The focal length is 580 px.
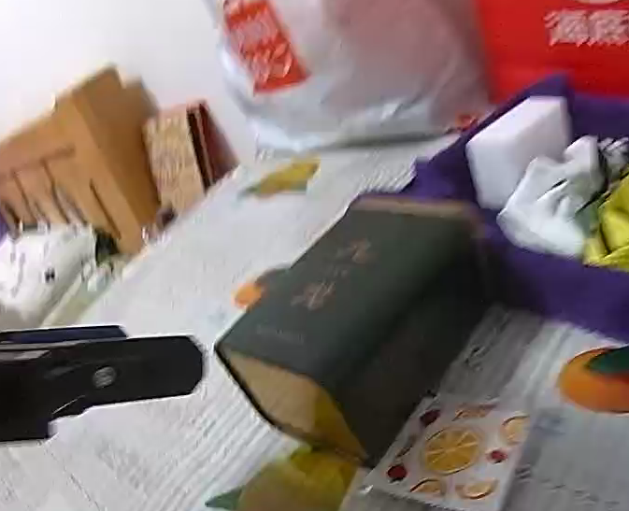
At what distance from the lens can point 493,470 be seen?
20.7 centimetres

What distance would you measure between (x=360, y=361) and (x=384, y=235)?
0.075 metres

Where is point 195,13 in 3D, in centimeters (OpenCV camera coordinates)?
(-20.3, -37.4, 82.4)

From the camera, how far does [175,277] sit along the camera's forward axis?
19.10 inches

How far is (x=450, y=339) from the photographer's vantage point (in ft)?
0.886

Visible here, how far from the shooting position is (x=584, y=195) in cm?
31.0

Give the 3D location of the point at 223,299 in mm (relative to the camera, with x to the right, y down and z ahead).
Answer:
(-67, 29, 422)

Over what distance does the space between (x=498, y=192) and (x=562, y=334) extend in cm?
12.4

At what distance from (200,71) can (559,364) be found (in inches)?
31.36

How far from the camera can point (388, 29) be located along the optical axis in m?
0.467

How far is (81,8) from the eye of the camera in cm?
97.4

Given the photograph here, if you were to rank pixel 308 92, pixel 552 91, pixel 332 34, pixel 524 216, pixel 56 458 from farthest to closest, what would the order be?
pixel 308 92
pixel 332 34
pixel 552 91
pixel 56 458
pixel 524 216

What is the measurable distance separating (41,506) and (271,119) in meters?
0.408

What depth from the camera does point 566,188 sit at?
0.313 metres

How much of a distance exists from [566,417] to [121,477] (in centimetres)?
25.2

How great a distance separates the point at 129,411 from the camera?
36.1cm

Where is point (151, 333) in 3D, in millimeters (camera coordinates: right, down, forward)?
(-126, 52, 429)

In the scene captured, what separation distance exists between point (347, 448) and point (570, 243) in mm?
155

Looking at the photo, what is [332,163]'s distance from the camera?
543 mm

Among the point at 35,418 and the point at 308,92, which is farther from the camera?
the point at 308,92

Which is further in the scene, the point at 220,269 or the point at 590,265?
the point at 220,269

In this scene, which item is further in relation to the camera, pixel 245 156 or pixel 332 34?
pixel 245 156

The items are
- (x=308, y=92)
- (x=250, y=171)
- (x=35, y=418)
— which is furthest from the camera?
(x=250, y=171)
